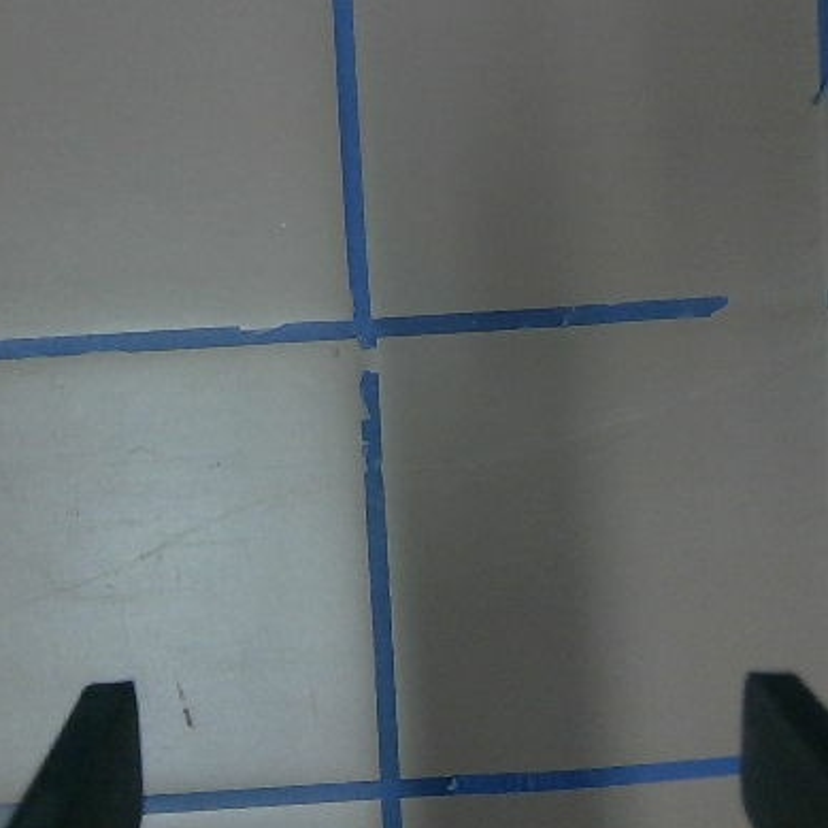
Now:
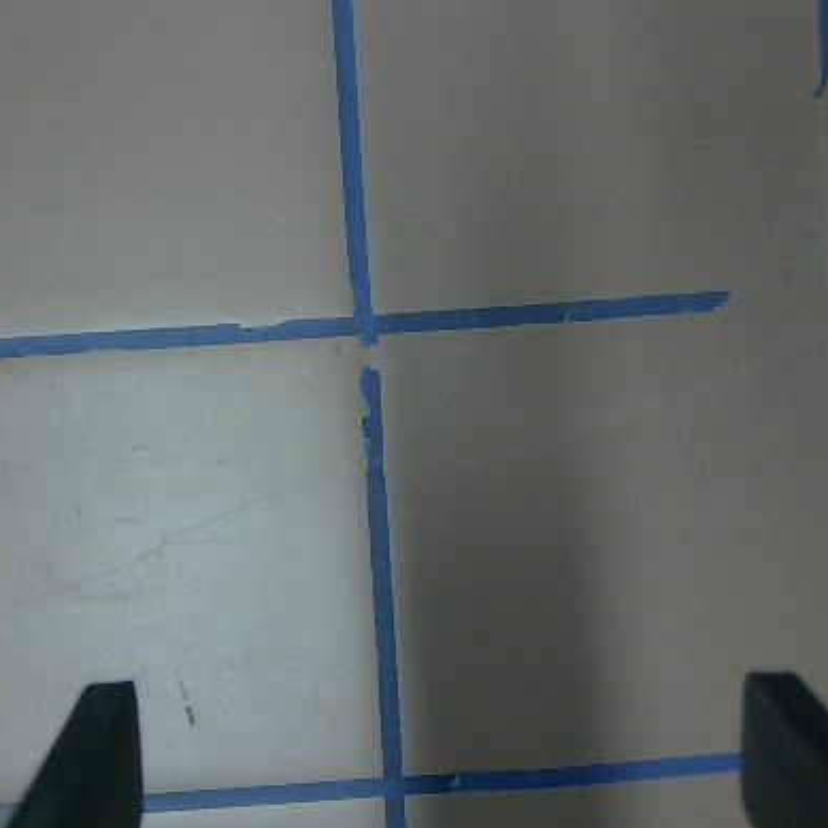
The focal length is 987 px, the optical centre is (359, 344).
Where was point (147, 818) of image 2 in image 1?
[146, 819]
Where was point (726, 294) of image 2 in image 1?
[724, 299]
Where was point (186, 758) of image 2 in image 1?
[184, 760]
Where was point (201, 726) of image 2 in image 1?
[198, 728]
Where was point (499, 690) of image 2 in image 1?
[496, 693]
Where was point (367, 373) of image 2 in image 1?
[366, 376]
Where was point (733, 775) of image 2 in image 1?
[732, 778]
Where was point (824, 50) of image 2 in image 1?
[823, 55]
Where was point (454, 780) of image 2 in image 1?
[451, 782]
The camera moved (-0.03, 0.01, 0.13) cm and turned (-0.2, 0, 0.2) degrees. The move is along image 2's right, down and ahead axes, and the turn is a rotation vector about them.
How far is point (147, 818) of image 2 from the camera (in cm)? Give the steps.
Match in image 1: (146, 819)
Lens distortion: small
Without the rotation = (146, 819) rotated by (0.2, 0, -0.2) degrees = (148, 816)
Parallax in y = 816 - 818 = -2 px, too small to triangulate
Estimated depth: about 51.3 cm
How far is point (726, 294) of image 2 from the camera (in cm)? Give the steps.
Match in image 1: (724, 299)
Lens distortion: small
Without the rotation = (724, 299) rotated by (0.2, 0, -0.2) degrees = (724, 294)
Parallax in x = 724 - 726 = -2 px, too small to triangulate
Estimated depth: about 50.6 cm
